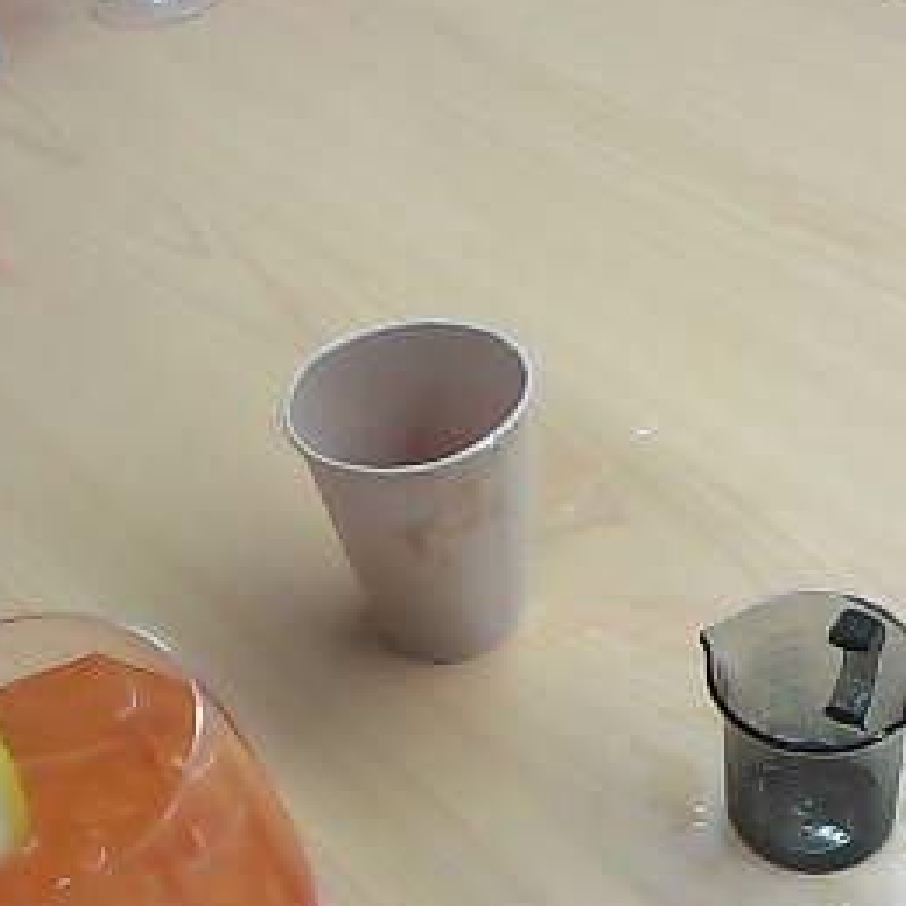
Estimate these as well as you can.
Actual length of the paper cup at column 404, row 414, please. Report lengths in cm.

It comes to about 10.6 centimetres.

